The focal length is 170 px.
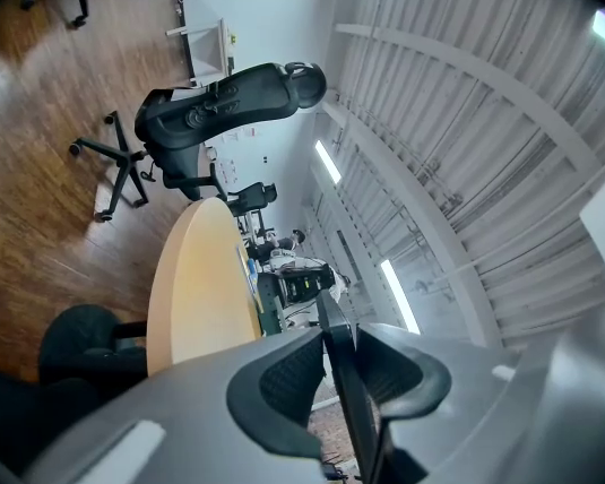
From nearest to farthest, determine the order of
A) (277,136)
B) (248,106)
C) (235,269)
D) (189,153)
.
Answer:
(235,269)
(248,106)
(189,153)
(277,136)

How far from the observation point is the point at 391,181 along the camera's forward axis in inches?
87.89

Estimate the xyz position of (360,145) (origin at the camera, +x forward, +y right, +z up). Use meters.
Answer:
(2.668, 1.003, 1.674)

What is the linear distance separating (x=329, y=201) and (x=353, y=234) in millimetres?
1112

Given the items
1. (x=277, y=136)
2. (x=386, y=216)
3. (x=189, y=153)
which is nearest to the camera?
(x=189, y=153)

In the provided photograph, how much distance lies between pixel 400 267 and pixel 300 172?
3858 mm

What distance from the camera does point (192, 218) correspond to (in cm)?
20.9

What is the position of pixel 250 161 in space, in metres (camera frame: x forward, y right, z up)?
(4.137, -1.352, 2.138)

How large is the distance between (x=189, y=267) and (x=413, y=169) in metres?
2.855

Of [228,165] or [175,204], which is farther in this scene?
[228,165]

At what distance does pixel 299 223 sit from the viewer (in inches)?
205.69

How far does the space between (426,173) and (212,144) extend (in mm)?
4144

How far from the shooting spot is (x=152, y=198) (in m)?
1.129

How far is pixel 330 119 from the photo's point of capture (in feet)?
12.388

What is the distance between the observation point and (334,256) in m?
4.910

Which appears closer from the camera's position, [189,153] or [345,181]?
[189,153]

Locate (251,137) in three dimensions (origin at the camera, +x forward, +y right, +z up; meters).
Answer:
(3.546, -1.170, 2.461)

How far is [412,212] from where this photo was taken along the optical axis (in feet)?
6.637

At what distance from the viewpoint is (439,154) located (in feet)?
5.572

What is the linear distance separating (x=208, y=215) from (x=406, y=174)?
104.25 inches

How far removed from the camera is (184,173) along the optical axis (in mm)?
724

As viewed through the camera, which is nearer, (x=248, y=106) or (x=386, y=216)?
(x=248, y=106)

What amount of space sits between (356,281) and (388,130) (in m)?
3.265
